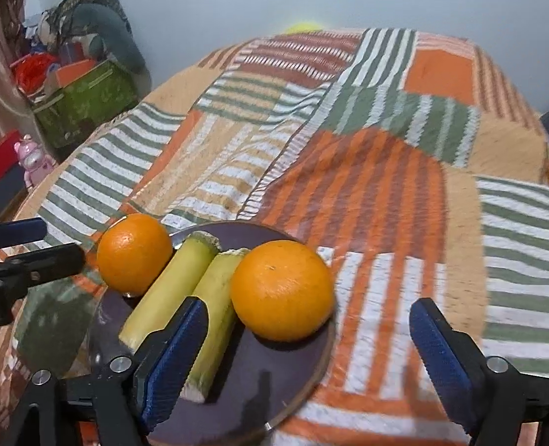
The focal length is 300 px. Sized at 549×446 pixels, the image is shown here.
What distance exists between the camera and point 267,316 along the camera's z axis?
0.545ft

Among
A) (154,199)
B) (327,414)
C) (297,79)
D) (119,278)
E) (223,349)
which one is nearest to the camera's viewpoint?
(327,414)

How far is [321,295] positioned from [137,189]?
0.975 ft

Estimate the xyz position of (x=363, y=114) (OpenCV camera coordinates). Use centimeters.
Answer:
(11.4, -14.2, 37.1)

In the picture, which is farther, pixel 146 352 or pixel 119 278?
pixel 119 278

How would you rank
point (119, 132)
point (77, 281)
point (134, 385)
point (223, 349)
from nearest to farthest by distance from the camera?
point (134, 385) → point (223, 349) → point (77, 281) → point (119, 132)

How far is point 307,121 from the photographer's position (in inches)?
14.61

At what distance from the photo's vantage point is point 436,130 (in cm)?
32.4

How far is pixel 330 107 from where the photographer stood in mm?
393

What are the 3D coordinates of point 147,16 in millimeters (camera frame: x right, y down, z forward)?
(-658, -1013, 1168)

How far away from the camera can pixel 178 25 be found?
1.192 m

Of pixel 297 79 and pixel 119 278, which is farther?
pixel 297 79

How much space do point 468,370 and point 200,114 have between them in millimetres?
450

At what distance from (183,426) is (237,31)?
1408 mm

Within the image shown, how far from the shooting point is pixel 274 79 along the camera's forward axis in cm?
44.7

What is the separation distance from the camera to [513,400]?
1.87 inches

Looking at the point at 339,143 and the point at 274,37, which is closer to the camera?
the point at 339,143

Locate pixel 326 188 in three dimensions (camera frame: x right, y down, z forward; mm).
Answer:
(49, -33, 289)

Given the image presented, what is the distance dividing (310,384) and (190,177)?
0.280m

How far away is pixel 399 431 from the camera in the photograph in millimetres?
134

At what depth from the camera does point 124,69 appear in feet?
4.267

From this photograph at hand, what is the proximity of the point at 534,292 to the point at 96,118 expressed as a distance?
1.623 metres

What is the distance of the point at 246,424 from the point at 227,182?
226mm
